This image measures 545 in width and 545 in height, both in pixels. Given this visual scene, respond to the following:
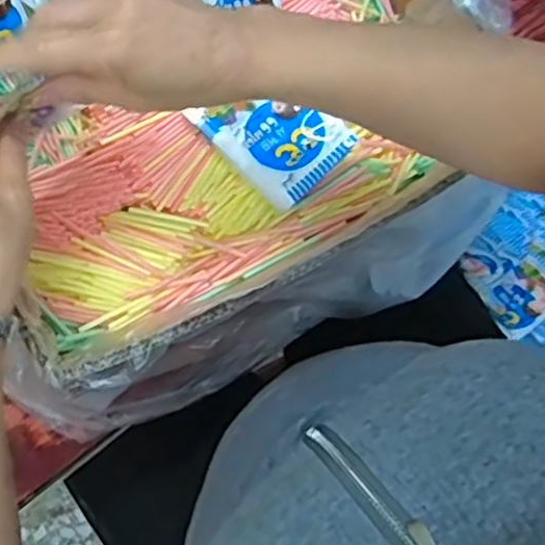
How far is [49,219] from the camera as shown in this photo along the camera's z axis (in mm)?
461

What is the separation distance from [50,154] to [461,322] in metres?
0.438

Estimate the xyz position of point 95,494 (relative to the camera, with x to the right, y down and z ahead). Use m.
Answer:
(-0.164, 0.194, 0.630)

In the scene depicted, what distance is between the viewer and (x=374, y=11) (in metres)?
0.558

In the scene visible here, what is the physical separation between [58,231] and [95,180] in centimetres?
4.8

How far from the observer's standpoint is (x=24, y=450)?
0.536 meters

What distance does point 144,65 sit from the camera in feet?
1.011

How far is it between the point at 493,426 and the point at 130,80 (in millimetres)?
215

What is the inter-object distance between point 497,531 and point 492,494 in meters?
0.012

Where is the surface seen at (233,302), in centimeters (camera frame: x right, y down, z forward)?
(-2.6, 1.5, 41.1)

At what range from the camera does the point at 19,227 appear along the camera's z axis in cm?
33.6

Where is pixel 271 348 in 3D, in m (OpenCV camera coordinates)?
(-0.005, 0.058, 0.583)

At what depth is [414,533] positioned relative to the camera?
0.295 metres

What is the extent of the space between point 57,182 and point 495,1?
16.59 inches

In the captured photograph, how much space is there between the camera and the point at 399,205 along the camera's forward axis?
44.4cm

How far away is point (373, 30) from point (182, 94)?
4.04 inches

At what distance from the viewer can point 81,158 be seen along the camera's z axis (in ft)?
1.580

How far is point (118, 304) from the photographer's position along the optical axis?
46.5 cm
